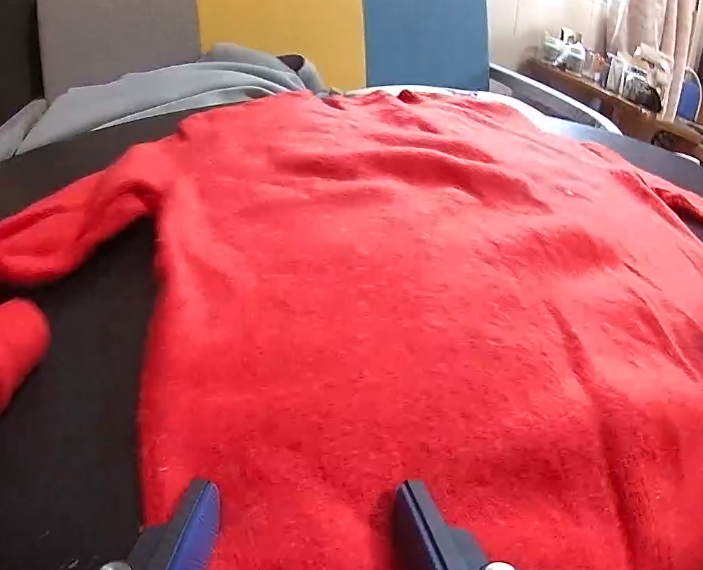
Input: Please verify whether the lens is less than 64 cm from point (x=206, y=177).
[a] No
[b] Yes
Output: b
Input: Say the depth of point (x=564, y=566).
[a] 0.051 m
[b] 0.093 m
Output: b
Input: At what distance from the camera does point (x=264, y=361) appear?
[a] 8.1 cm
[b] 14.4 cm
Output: b
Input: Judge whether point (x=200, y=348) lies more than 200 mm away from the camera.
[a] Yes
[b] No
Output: b
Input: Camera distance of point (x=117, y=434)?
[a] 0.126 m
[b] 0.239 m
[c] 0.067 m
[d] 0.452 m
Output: a
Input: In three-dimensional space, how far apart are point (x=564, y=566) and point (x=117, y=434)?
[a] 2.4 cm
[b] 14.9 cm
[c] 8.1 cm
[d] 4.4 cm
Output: b
